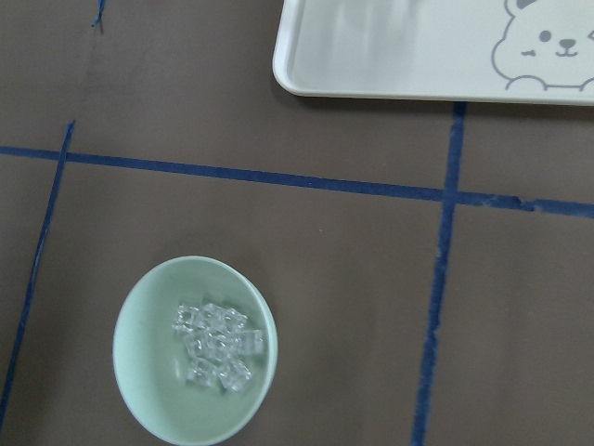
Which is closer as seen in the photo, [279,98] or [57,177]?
[279,98]

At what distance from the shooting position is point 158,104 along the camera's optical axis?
438 mm

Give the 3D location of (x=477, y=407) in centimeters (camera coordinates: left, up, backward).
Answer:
(-12.6, -13.1, -30.2)

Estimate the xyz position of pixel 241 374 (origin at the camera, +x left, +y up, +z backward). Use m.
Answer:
(0.046, -0.125, -0.350)

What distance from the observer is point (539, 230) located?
30.8 cm

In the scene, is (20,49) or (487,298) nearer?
(487,298)

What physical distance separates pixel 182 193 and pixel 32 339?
221 mm

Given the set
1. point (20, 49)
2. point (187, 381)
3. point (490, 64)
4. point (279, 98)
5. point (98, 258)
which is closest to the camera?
point (490, 64)

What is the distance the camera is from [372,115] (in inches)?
14.28

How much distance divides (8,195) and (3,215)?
0.075 feet

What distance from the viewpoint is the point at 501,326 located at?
306mm

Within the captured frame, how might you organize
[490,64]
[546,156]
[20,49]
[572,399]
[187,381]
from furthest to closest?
[20,49], [187,381], [490,64], [546,156], [572,399]

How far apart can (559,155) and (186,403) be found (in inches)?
13.56

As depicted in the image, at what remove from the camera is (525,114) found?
1.063 ft

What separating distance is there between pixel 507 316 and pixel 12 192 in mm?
514

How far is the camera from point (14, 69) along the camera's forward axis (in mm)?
518

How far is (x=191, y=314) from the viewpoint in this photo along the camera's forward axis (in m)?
0.370

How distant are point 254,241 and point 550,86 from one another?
262 mm

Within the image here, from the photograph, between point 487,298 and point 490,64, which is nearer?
point 487,298

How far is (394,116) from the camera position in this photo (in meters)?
0.356

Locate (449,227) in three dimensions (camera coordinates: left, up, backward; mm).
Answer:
(-116, -4, -328)

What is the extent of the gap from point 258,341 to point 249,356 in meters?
0.017

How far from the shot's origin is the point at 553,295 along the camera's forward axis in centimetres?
29.9
